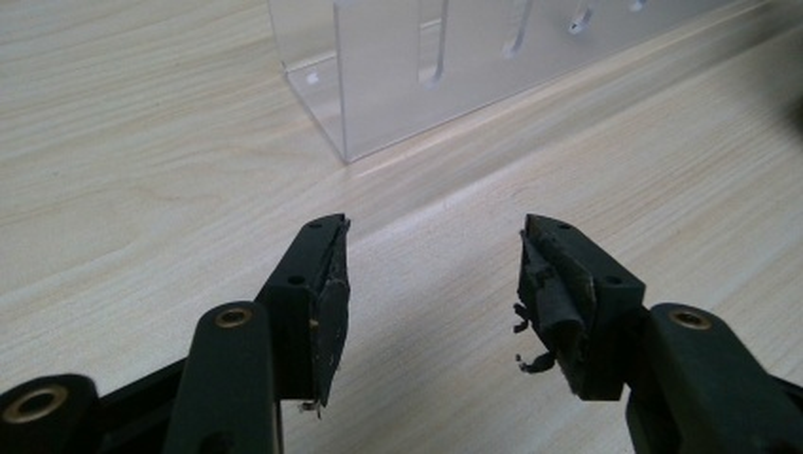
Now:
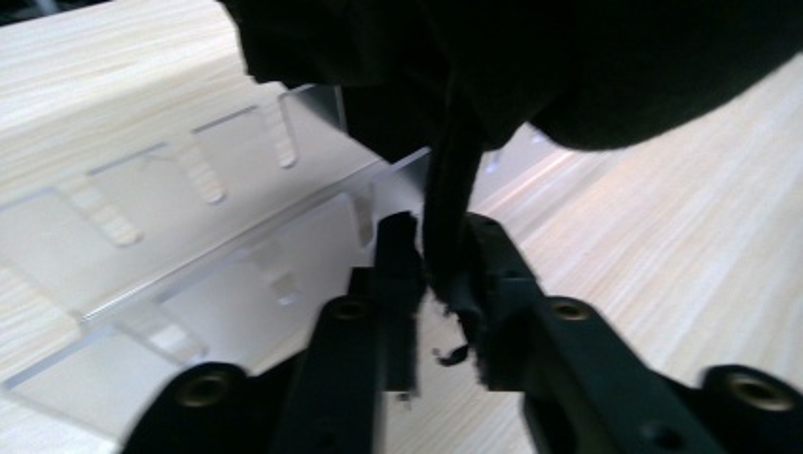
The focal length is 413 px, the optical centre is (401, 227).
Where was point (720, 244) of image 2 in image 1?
out of view
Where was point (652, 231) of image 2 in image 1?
out of view
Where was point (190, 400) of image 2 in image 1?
on the gripper
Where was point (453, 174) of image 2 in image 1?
moved
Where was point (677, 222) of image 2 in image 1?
out of view
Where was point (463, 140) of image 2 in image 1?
moved
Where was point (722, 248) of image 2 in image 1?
out of view
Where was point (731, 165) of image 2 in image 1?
out of view
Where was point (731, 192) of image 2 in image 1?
out of view
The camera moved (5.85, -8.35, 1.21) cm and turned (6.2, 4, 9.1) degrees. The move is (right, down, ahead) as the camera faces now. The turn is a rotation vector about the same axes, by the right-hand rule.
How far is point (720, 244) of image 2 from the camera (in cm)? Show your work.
In image 1: out of view, so can't triangulate
Estimated depth ≈ 22.4 cm
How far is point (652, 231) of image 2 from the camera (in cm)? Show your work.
In image 1: out of view, so can't triangulate
Estimated depth ≈ 22.8 cm
